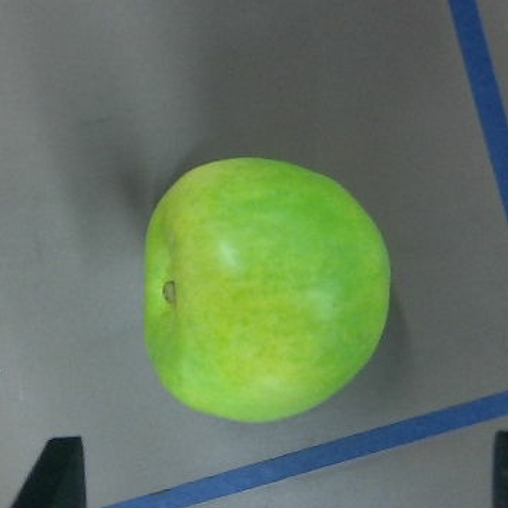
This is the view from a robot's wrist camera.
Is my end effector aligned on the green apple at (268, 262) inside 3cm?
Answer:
nope
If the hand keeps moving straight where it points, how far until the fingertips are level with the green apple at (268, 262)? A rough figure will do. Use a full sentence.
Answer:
The forward distance from the fingertips along the approach axis to the green apple at (268, 262) is 1in.
